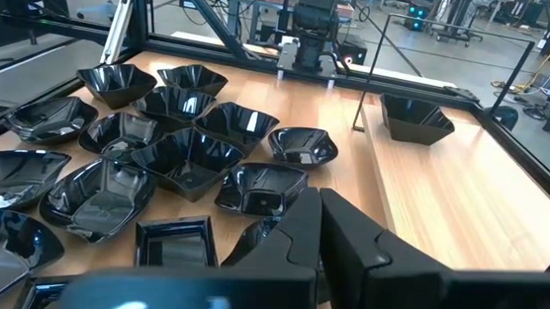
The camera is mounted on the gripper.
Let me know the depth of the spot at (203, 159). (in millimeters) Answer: 369
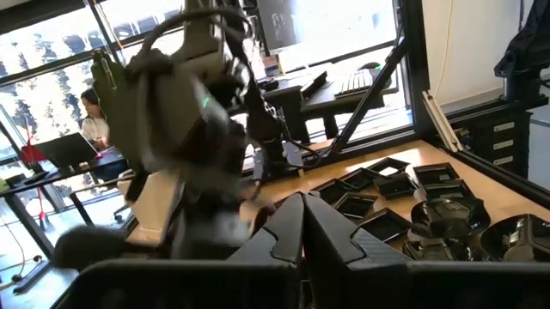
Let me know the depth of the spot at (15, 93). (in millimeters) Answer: 2991
